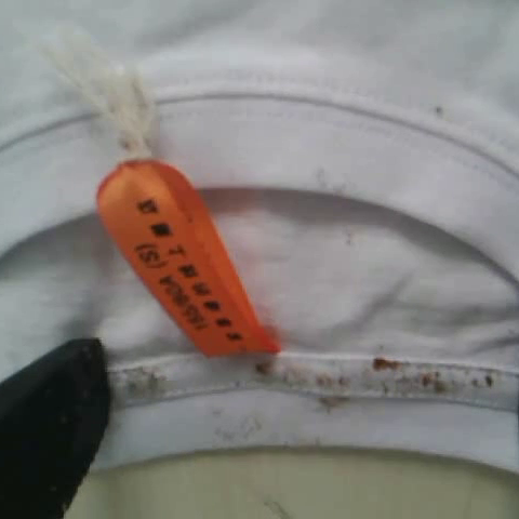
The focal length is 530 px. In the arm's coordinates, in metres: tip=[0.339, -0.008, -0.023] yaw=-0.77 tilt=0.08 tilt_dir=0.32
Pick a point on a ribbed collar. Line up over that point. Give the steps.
Ribbed collar: pixel (402, 142)
Spot straight below the gripper: (320, 377)
Error right in the image ≈ 0.016 m
Error up in the image ≈ 0.053 m
Image right, in the arm's axes = (cos(yaw), sin(yaw)) = (cos(-0.77), sin(-0.77)) = (0.718, -0.696)
Image up, in the arm's axes = (-sin(yaw), cos(yaw)) = (0.696, 0.718)
Move = error right * image right + error up * image up = 0.016 * (0.718, -0.696) + 0.053 * (0.696, 0.718) = (0.048, 0.027) m
New position = tip + move = (0.339, -0.008) + (0.048, 0.027) = (0.387, 0.019) m
Length of the move = sqrt(0.048^2 + 0.027^2) = 0.055 m
Lined up already (within 0.02 m)? 0.055 >= 0.02, so no
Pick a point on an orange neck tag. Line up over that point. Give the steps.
Orange neck tag: pixel (181, 261)
Spot straight below the gripper: (320, 377)
Error right in the image ≈ -0.028 m
Error up in the image ≈ 0.032 m
Image right, in the arm's axes = (cos(yaw), sin(yaw)) = (cos(-0.77), sin(-0.77)) = (0.718, -0.696)
Image up, in the arm's axes = (-sin(yaw), cos(yaw)) = (0.696, 0.718)
Move = error right * image right + error up * image up = -0.028 * (0.718, -0.696) + 0.032 * (0.696, 0.718) = (0.002, 0.042) m
New position = tip + move = (0.339, -0.008) + (0.002, 0.042) = (0.341, 0.034) m
Length of the move = sqrt(0.002^2 + 0.042^2) = 0.042 m
Lined up already (within 0.02 m)? 0.042 >= 0.02, so no
